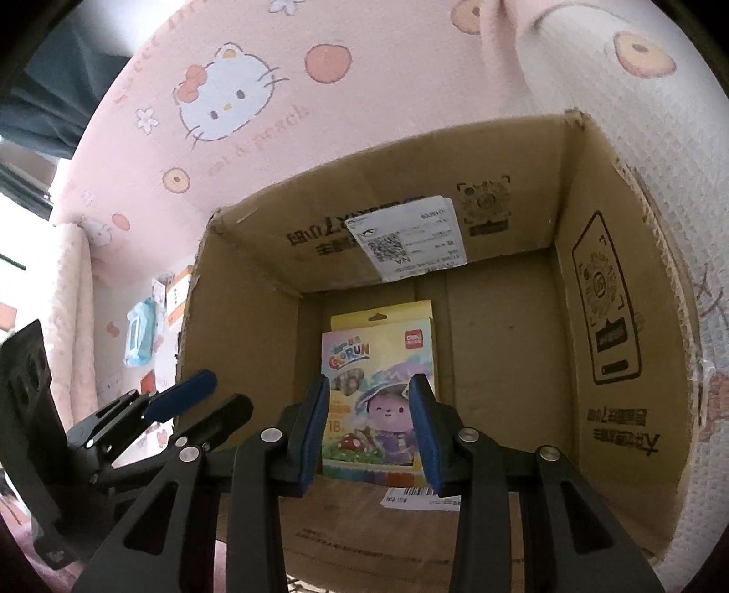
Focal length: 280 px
<question>Could you check which is nearer to the camera, point (x=319, y=538) or point (x=181, y=187)?</question>
<answer>point (x=319, y=538)</answer>
<question>Could you check which is nearer to the camera, point (x=371, y=311) or point (x=334, y=228)?</question>
<answer>point (x=334, y=228)</answer>
<question>Could you check which is nearer to the camera, point (x=592, y=409) or point (x=323, y=322)?</question>
<answer>point (x=592, y=409)</answer>
<question>Quick one: depth of point (x=551, y=408)? Answer in centimeters.</question>
<answer>21.5</answer>
<question>Give the 3D distance separating point (x=551, y=408) and point (x=592, y=409). Answer in centimeters.</question>
<answer>8.8</answer>
